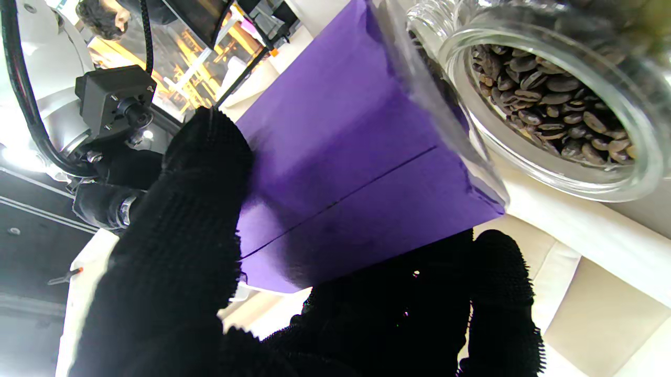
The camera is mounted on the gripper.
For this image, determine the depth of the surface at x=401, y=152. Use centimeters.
approx. 6.9 centimeters

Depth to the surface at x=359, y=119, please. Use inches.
approx. 2.6 inches

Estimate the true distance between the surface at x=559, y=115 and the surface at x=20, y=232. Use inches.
approx. 103.4 inches

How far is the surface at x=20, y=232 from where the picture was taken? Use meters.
approx. 1.764 meters

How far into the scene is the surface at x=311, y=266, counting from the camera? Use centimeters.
approx. 10.7 centimeters

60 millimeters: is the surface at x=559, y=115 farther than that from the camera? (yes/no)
yes

